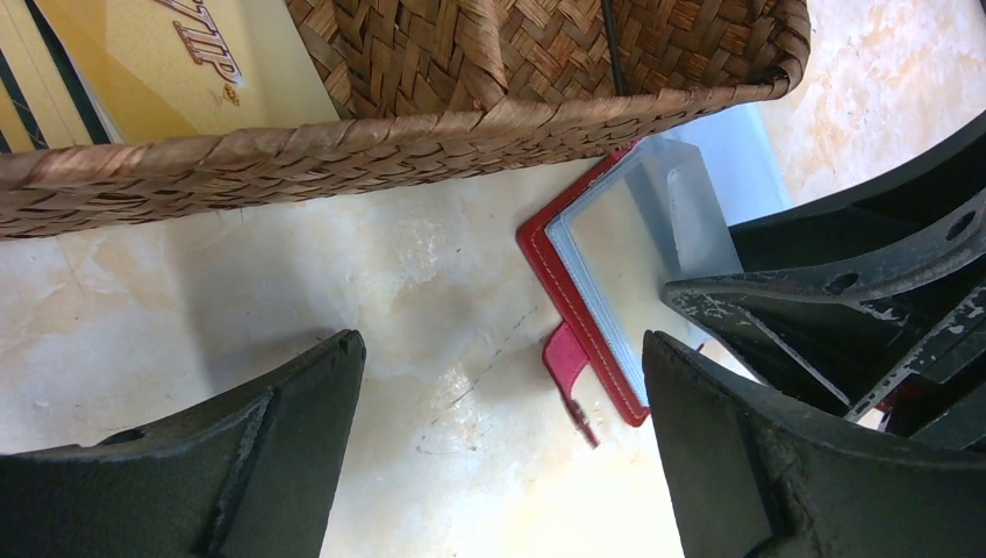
For this frame, decide whether the end effector is aligned with the basket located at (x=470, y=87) to within 3.7 cm.
A. Yes
B. No

B.

distance camera the basket
A. 7 cm
B. 10 cm

B.

